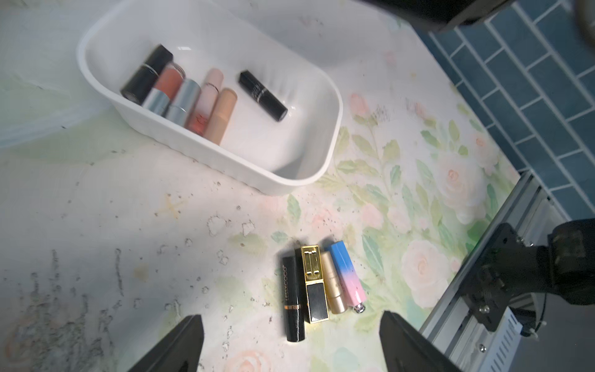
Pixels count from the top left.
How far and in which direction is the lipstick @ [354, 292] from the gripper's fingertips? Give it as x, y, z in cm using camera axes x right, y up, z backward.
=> (7.3, -4.9, -14.3)
